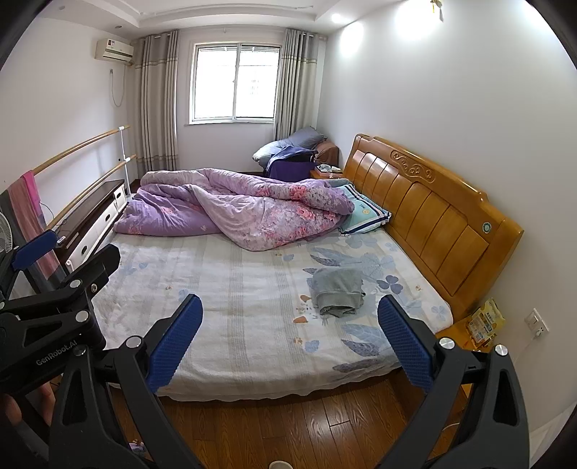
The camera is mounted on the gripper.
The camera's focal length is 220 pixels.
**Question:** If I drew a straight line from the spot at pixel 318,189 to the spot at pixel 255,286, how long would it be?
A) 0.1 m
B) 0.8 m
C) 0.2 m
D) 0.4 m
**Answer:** B

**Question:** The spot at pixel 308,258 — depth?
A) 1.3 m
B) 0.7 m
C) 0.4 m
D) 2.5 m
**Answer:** A

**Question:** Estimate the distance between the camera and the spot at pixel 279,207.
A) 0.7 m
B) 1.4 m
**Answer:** B

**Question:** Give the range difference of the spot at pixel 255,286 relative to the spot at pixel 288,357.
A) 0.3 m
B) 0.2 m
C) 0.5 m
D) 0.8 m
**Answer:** A

